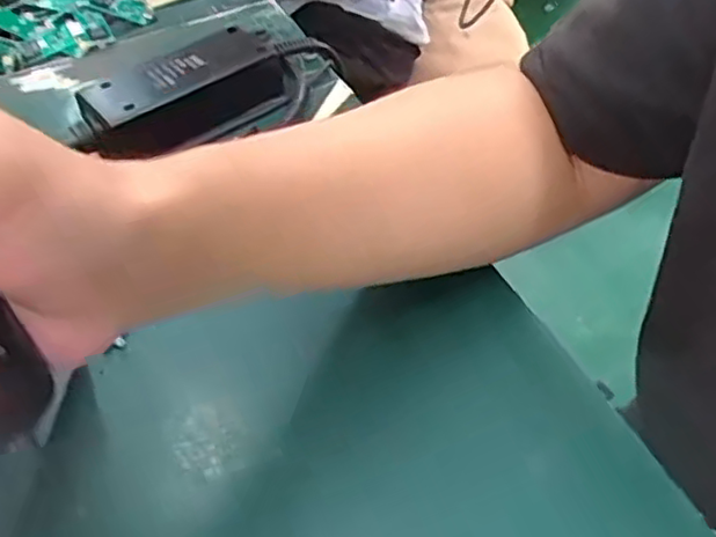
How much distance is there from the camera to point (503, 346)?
352 millimetres

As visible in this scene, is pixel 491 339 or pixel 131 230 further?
pixel 491 339

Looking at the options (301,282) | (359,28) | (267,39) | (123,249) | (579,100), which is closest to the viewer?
(123,249)

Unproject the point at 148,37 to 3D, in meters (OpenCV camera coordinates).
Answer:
(-0.153, -0.169, 0.549)

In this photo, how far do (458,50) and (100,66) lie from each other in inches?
21.30

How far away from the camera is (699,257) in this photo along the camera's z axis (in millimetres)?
323

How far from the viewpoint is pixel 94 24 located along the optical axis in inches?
21.74

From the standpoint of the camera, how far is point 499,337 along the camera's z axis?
0.353 metres

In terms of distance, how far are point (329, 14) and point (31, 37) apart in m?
0.328

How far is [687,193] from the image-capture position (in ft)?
1.018

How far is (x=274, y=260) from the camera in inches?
10.64

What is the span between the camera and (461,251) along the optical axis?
330 mm

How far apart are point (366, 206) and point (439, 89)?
0.073 metres

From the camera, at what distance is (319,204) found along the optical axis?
0.277 metres

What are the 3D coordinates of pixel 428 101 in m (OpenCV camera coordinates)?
(0.030, -0.072, 0.322)

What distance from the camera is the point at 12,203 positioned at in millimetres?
164

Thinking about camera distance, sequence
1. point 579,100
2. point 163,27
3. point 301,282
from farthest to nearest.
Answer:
point 163,27
point 579,100
point 301,282

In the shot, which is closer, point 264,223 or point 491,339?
point 264,223

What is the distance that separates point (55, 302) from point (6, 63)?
405 mm

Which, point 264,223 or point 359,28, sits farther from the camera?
point 359,28

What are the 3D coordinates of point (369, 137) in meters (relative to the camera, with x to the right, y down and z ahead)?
(0.004, -0.052, 0.296)

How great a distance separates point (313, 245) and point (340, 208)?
18 millimetres

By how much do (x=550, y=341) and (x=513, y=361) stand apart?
0.063 ft
